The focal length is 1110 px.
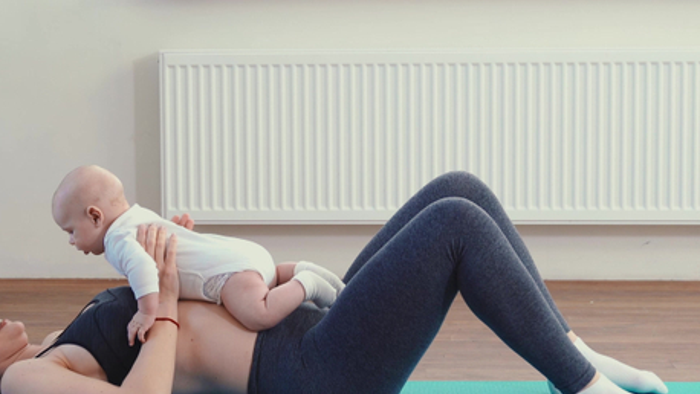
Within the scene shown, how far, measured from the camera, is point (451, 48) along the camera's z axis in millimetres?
3485

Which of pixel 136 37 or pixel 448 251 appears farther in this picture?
pixel 136 37

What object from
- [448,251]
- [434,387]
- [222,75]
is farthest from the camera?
[222,75]

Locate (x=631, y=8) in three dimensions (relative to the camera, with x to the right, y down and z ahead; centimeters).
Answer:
(87, -59, 347)

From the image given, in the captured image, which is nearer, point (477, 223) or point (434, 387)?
point (477, 223)

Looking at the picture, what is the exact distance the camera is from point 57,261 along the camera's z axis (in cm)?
354

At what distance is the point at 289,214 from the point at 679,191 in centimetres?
119

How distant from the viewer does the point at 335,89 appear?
341 cm

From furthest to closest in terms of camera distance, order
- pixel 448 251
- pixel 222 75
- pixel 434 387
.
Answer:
1. pixel 222 75
2. pixel 434 387
3. pixel 448 251

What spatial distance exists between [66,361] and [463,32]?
195 cm

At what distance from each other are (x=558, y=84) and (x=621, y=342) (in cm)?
97

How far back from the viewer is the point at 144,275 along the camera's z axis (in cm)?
179

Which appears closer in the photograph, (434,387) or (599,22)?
(434,387)

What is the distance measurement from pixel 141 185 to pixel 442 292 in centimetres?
195

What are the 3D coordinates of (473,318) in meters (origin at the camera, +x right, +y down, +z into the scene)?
(0.33, 0.32, 3.03)

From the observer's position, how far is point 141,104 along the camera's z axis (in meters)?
3.51

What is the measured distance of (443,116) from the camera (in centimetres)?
343

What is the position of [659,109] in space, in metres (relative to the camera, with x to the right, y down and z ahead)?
(0.94, -0.27, 3.41)

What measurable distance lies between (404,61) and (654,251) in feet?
3.25

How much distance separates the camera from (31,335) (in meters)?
2.80

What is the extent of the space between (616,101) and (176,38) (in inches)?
54.3

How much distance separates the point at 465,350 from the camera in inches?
105

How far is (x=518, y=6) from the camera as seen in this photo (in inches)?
137
